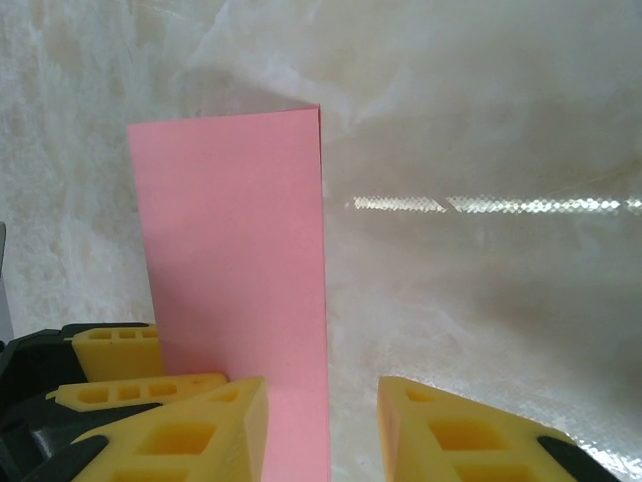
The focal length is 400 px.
> From this vantage point, how far off is the point at column 59, row 332 (metres)? Answer in JSON.
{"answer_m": 0.183}
> What is the depth value of the point at column 463, row 69 (metres)? Answer in JSON.
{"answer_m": 0.101}
> Estimate the true distance between the point at column 602, row 60 and the point at column 454, row 436. In metres, please. Answer in JSON.
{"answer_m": 0.083}
> How far apart are the point at column 182, row 426 and the point at column 575, row 270 in real space, point to point (metres)? Answer in JSON.
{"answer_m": 0.091}
> Quick one: the point at column 179, row 306 or the point at column 602, row 60, which is farther out from the camera? Answer in JSON.
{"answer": "point at column 179, row 306"}
> Estimate the distance from the camera to the point at column 575, row 270. In metres, please. Answer in JSON.
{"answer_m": 0.092}
